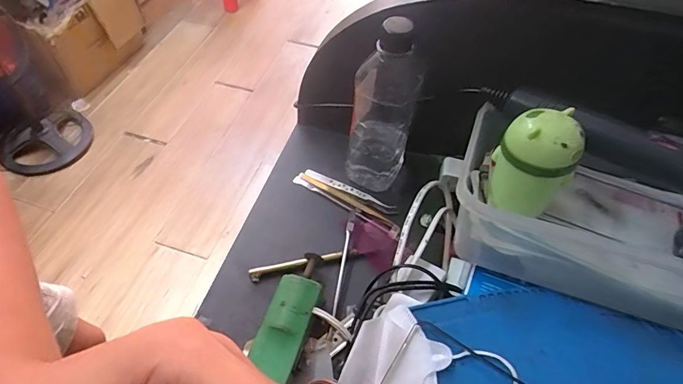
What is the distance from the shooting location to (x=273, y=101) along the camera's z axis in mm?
1830

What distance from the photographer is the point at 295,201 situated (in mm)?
490

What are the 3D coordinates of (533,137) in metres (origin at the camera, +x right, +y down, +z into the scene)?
(0.138, -0.039, 0.318)

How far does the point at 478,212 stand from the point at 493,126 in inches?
5.30

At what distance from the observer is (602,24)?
14.52 inches

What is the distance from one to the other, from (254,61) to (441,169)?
1.733m

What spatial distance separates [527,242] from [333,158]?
0.248 meters

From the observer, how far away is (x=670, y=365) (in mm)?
313

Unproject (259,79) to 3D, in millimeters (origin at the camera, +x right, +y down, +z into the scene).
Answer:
(-368, -501, 1867)

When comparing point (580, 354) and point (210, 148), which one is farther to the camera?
point (210, 148)

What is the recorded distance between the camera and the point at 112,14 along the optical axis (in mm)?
1689

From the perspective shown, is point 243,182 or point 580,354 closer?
point 580,354

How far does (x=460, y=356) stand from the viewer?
1.114 feet

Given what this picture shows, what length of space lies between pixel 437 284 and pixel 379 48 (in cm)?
21.5

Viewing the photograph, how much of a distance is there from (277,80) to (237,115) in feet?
1.110

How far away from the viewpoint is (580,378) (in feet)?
1.046

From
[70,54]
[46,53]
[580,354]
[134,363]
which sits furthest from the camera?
[70,54]

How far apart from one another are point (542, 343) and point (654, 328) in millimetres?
85

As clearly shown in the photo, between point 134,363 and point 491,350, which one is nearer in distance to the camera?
point 134,363

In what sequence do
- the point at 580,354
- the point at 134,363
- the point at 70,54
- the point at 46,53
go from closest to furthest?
the point at 134,363 → the point at 580,354 → the point at 46,53 → the point at 70,54

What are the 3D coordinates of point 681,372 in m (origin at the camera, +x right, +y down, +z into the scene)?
(0.231, 0.123, 0.308)

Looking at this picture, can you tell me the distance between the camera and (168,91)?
72.32 inches

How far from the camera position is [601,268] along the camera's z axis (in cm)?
35.1
